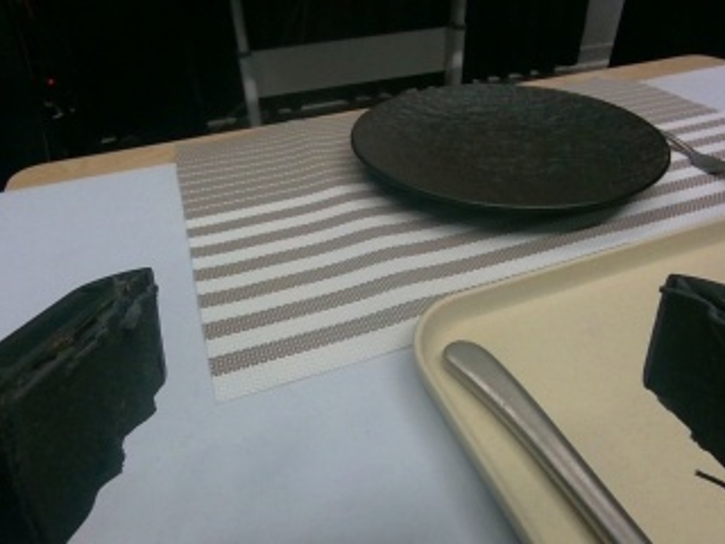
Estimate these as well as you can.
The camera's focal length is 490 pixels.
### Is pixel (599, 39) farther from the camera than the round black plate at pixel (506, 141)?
yes

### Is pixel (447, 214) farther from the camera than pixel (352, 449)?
yes

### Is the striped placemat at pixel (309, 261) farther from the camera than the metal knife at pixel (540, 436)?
yes

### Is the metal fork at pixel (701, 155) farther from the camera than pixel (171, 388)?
yes

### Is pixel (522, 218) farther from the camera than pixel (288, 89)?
no

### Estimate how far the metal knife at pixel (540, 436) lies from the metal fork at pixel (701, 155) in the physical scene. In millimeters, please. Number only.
290

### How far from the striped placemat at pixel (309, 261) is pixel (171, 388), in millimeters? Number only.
99

